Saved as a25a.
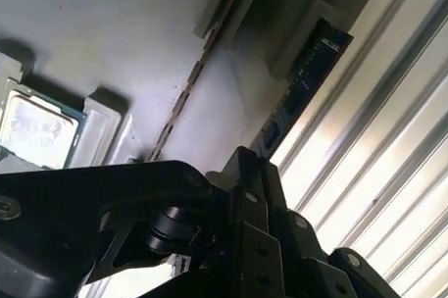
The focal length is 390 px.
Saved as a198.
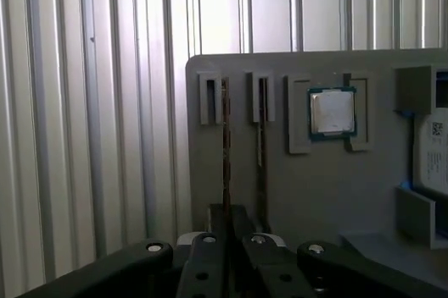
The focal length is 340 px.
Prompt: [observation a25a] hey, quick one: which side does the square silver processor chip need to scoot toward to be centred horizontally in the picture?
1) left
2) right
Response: 2) right

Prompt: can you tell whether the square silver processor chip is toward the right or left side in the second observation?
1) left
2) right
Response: 2) right

